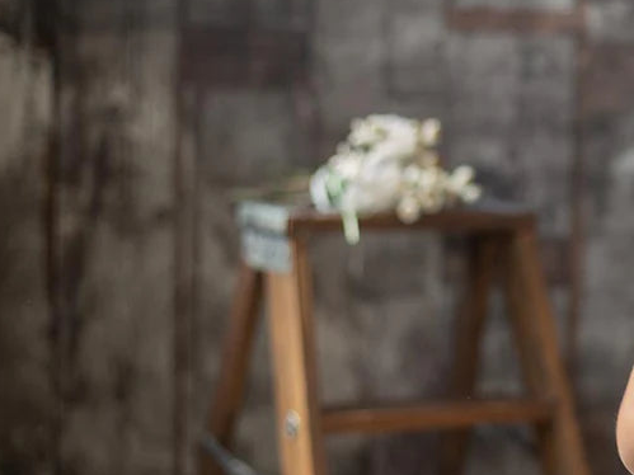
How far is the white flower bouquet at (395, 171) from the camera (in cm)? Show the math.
Edge pixels: (323, 213), (465, 165)
Physical size ≈ 12.5 cm
Size in pixels = √((465 - 323)² + (213 - 165)²) = 150 px
Focal length ≈ 2660 px
Depth = focal length × physical size / size in pixels = 2660 × 12.5 / 150 = 221.7 cm
